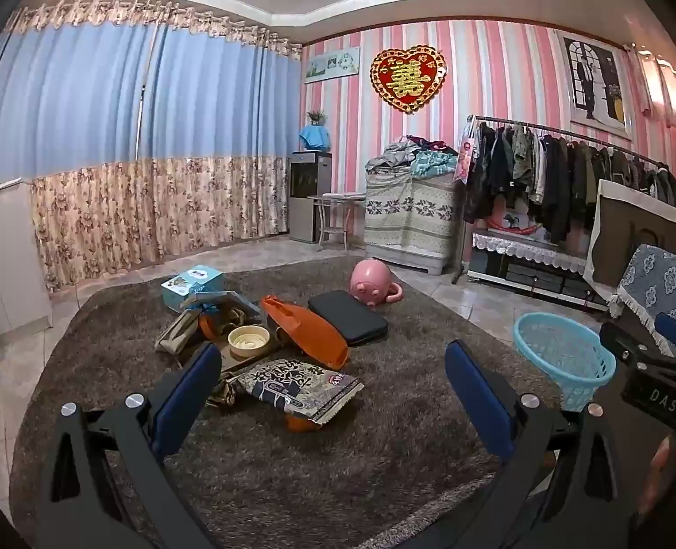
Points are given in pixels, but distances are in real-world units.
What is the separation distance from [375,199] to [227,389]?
2.21 metres

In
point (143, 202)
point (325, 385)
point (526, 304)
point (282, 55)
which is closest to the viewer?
point (325, 385)

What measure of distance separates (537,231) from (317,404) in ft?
8.08

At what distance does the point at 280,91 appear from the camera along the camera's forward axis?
2.62 metres

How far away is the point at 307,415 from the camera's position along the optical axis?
8.82 inches

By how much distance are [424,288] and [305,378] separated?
1752 millimetres

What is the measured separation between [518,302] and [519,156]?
41.24 inches

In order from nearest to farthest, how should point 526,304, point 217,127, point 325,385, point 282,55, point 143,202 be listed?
point 325,385
point 526,304
point 143,202
point 217,127
point 282,55

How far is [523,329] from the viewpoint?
18.43 inches

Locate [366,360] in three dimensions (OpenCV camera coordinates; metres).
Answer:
(0.040, 0.117, 0.360)

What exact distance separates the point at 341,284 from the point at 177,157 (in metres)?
2.27

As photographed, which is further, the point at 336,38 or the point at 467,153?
the point at 336,38

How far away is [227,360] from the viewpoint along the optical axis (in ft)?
1.11

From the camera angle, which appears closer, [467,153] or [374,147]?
[467,153]

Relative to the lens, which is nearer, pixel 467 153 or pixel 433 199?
pixel 467 153

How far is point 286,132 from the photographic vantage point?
2.88 m

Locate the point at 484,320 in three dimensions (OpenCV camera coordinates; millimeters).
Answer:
(885, 283, 1464)

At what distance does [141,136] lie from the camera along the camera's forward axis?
162.1cm

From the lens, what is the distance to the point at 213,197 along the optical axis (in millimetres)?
2429

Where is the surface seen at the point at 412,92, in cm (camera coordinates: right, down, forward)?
(75.7, -180.1, 220.5)

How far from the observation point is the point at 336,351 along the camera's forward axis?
34.7 centimetres

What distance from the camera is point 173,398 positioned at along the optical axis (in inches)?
2.62

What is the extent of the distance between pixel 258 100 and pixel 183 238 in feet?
5.49
